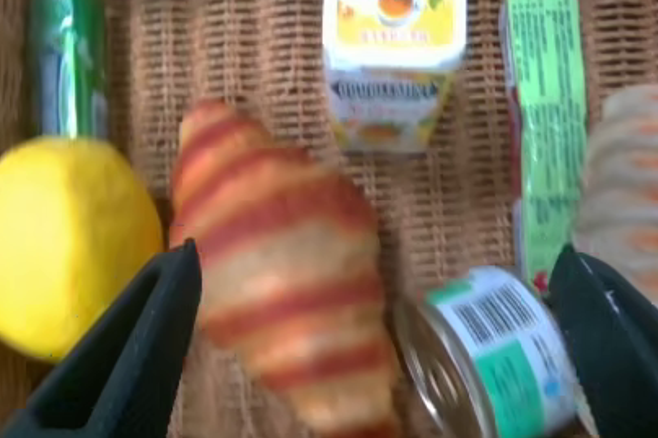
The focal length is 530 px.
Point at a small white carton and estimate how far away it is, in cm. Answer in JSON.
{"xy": [398, 57], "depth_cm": 14.9}
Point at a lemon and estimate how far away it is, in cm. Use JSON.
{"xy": [59, 238], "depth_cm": 17.0}
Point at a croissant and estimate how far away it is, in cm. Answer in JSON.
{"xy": [290, 271], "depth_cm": 18.3}
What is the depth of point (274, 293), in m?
0.182
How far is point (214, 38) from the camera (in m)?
0.245
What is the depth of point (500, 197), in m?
0.237
